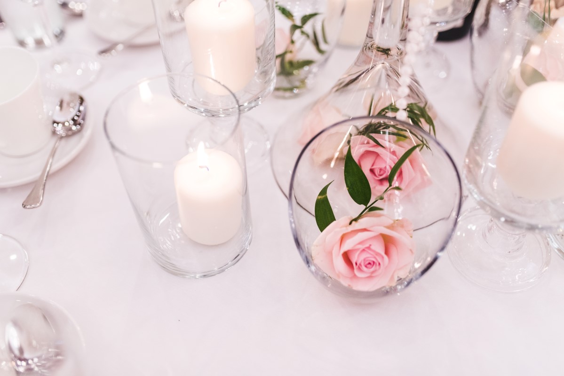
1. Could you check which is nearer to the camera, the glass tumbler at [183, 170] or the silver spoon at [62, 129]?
The glass tumbler.
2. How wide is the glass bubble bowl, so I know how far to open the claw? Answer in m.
0.131 m.
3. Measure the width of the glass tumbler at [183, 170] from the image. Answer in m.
0.094 m.
